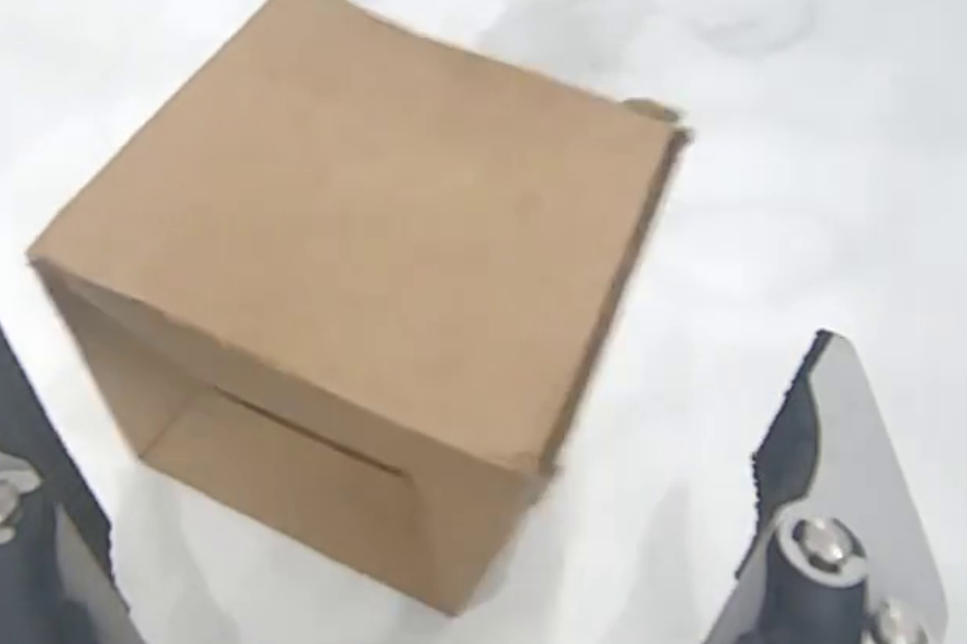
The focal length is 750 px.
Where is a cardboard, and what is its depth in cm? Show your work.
Position in the image: (342, 285)
Opposite edges: (93, 180), (586, 374)
Apparent span = sqrt((586 - 93)**2 + (374 - 180)**2) = 530 px
Physical span ~ 7.9 cm
Depth = focal length * physical span / apparent span = 750 * 7.9 / 530 = 11.2 cm
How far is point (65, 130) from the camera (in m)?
0.23
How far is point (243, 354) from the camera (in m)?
0.10
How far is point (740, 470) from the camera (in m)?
0.18
